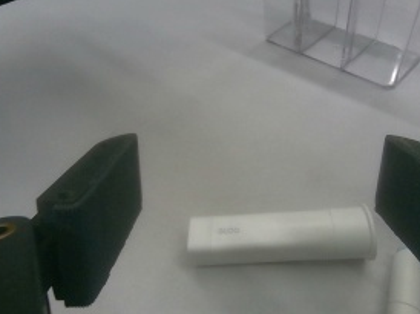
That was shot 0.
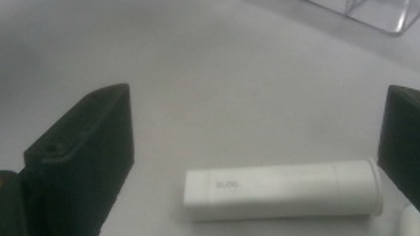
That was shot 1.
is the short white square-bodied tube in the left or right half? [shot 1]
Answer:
Right
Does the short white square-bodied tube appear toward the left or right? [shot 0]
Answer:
Right
